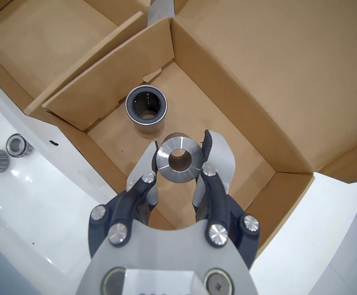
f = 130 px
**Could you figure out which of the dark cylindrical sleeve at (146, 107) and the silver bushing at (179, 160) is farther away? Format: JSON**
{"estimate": "dark cylindrical sleeve"}

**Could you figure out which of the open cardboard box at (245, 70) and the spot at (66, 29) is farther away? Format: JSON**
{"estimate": "spot at (66, 29)"}

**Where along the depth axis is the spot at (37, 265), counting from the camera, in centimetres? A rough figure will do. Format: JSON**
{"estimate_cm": 19}

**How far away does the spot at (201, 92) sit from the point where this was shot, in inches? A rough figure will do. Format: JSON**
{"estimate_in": 9}

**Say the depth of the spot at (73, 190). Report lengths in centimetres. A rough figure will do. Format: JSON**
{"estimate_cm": 21}

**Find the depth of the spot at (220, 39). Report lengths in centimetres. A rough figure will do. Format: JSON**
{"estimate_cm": 16}

